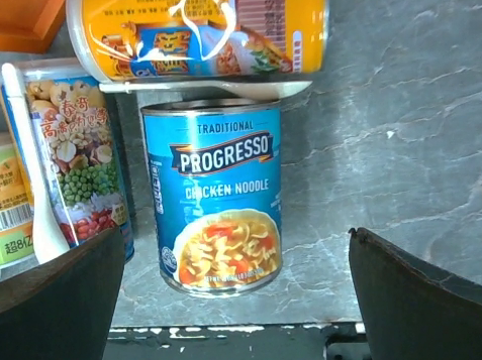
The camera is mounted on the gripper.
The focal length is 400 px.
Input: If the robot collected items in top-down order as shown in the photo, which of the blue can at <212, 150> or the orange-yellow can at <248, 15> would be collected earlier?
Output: the orange-yellow can
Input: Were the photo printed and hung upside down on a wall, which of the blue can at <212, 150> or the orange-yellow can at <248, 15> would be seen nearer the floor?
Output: the orange-yellow can
